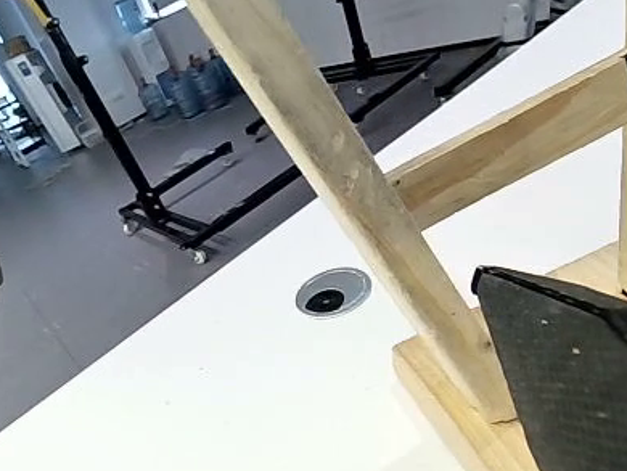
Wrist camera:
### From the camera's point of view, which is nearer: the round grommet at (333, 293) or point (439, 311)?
Point (439, 311).

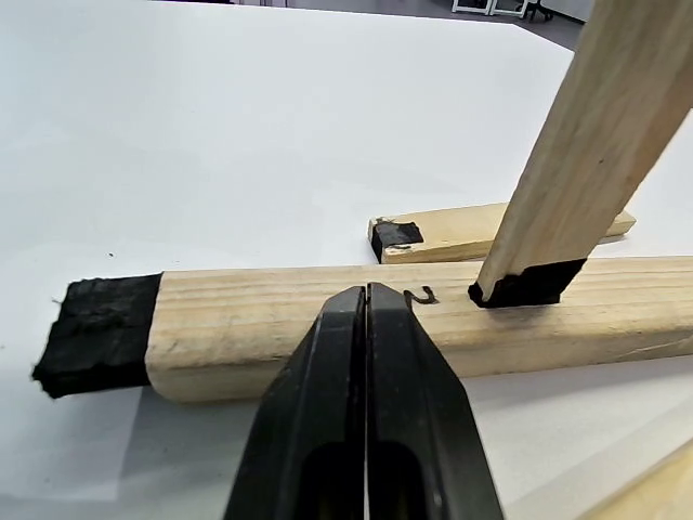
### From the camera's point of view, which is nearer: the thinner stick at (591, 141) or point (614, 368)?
The thinner stick at (591, 141).

